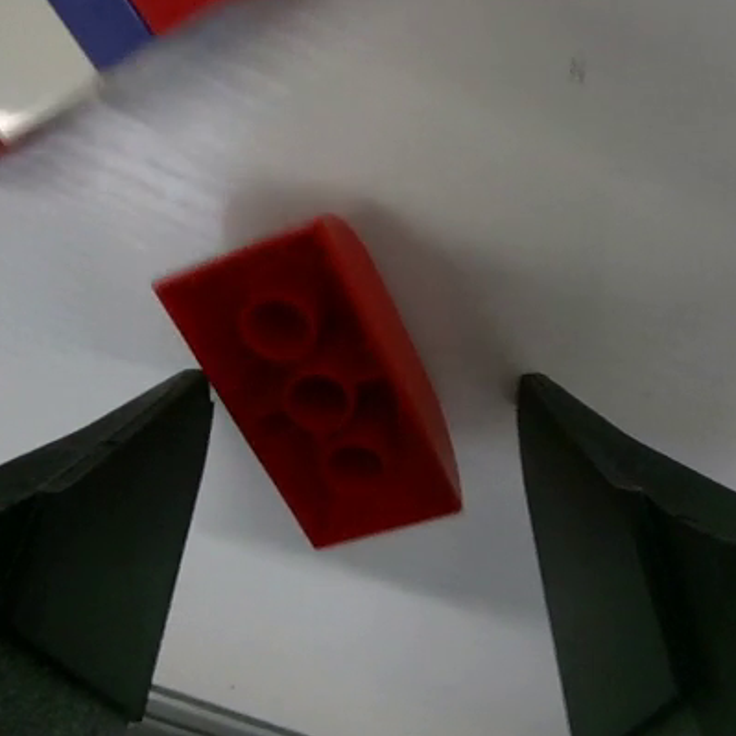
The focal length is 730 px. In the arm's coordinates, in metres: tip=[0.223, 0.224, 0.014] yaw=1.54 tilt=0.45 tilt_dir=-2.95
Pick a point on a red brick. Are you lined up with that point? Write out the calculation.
Red brick: pixel (314, 379)
Where the gripper would land: (360, 388)
Error right in the picture ≈ -0.005 m
Error up in the picture ≈ 0.012 m
Picture right, in the arm's axes = (cos(yaw), sin(yaw)) = (cos(1.54), sin(1.54)) = (0.031, 1.000)
Picture up, in the arm's axes = (-sin(yaw), cos(yaw)) = (-1.000, 0.031)
Move = error right × picture right + error up × picture up = -0.005 × (0.031, 1.000) + 0.012 × (-1.000, 0.031) = (-0.012, -0.005) m
Goal = tip + move = (0.223, 0.224) + (-0.012, -0.005) = (0.211, 0.219) m
Distance to move = √((-0.012)² + (-0.005)²) = 0.013 m
Lined up (within 0.02 m)? 0.013 < 0.02, so yes
